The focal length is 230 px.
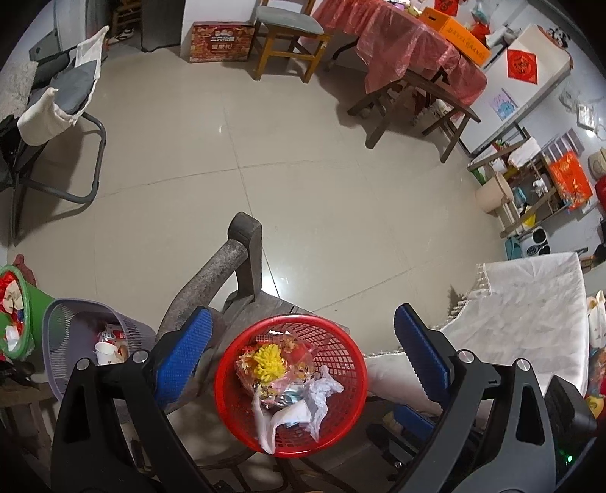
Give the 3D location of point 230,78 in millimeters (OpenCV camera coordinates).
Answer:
(-450, -1014, 1124)

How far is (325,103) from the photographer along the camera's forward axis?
128.5 centimetres

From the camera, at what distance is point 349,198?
102.6 centimetres

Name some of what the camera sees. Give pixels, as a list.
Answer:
- grey bin [61, 341]
- green bin [36, 303]
- worn wooden chair [227, 273]

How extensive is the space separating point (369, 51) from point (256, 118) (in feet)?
2.365

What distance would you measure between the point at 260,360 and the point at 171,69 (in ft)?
5.487

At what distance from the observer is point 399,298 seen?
3.000ft

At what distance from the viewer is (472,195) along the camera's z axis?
1.544m

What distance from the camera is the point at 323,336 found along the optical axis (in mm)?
353

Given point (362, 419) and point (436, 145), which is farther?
point (436, 145)

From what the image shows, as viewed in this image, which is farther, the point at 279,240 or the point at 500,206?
the point at 500,206

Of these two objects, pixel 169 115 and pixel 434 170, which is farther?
pixel 434 170

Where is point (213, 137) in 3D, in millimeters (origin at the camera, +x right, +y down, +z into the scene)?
(-410, -479, 920)

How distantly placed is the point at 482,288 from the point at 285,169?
3.266 ft

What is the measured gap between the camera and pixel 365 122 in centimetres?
134.4

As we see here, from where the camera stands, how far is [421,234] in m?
1.108

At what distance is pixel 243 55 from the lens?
1.192 meters

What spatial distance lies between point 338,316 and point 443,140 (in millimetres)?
1911
